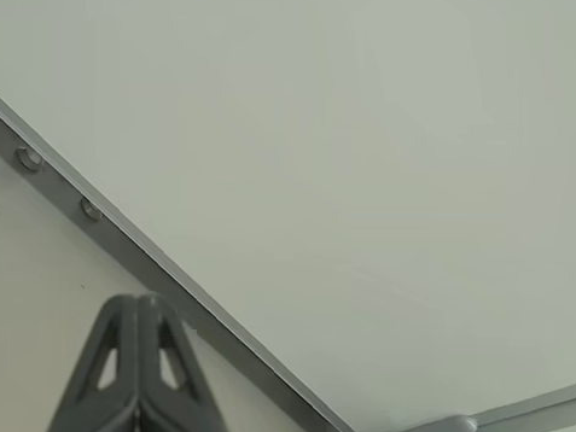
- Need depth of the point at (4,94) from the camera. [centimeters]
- 60.5 centimeters.
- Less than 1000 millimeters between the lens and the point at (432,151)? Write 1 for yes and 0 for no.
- 1
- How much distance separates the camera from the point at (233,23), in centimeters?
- 56.7 centimeters.
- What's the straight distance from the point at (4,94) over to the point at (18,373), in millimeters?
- 304 millimeters.
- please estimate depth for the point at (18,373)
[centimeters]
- 54.8 centimeters.
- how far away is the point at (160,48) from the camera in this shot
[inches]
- 22.9 inches.
